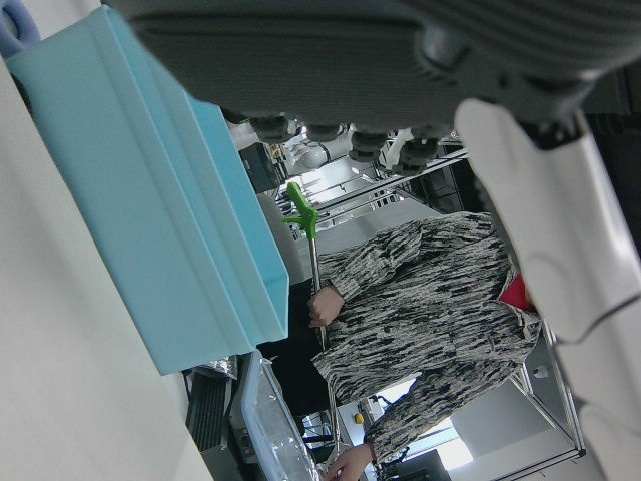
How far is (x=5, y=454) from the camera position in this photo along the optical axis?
0.230 meters

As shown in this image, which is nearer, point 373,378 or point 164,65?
point 164,65

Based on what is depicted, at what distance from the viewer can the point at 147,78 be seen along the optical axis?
14.95 inches

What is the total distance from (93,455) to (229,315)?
0.150m

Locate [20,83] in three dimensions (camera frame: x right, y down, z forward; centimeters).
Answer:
(-24.3, -12.5, 37.2)

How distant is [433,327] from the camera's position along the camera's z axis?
1398 millimetres

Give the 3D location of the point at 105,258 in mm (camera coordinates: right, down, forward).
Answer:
(-188, 17, 402)

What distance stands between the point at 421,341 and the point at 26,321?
1234mm

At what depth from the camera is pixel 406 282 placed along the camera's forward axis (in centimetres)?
142.0

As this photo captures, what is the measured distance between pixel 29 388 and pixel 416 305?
1.234 meters

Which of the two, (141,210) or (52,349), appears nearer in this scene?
(52,349)

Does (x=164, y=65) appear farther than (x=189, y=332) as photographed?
No

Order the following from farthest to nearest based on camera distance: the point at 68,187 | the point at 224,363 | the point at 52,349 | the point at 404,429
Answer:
the point at 404,429 → the point at 224,363 → the point at 68,187 → the point at 52,349

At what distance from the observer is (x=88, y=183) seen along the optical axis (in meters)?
0.390

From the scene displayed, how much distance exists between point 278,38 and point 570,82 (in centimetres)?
4.4

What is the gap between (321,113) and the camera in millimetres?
89

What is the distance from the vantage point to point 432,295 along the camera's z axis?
4.619 feet

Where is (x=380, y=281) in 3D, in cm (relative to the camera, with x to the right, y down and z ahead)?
(17.9, 13.1, 142.9)

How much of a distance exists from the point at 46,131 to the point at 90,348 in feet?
0.605

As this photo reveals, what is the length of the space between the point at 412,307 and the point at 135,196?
112.6 centimetres

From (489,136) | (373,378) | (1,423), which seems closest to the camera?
(489,136)

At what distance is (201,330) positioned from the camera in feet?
1.361

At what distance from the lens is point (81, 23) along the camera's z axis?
0.367 m
